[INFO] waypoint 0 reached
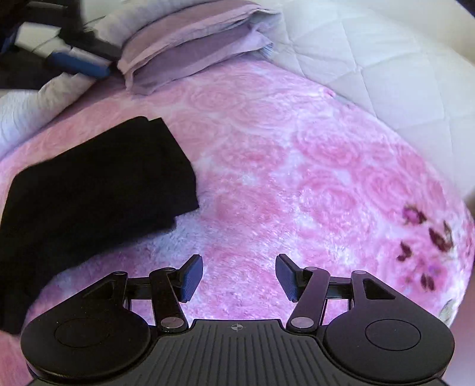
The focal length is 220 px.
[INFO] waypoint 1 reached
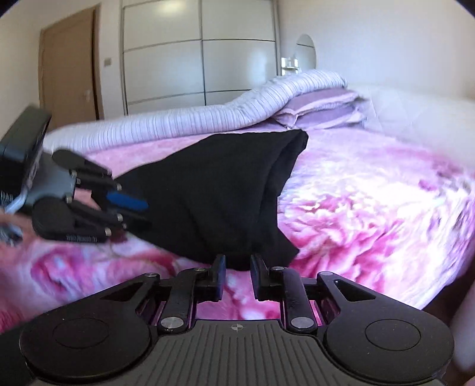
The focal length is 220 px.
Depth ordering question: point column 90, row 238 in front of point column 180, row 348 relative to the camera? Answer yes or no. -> No.
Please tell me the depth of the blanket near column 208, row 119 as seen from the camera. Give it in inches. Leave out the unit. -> 36.4
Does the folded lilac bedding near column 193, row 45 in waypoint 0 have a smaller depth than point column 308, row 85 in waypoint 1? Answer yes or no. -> Yes.
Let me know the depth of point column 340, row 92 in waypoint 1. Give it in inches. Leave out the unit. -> 34.4
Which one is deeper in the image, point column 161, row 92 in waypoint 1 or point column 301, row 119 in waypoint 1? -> point column 161, row 92 in waypoint 1
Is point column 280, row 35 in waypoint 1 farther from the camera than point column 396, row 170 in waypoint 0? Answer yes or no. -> Yes.
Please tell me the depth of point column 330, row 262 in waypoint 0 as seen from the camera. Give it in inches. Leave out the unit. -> 9.1
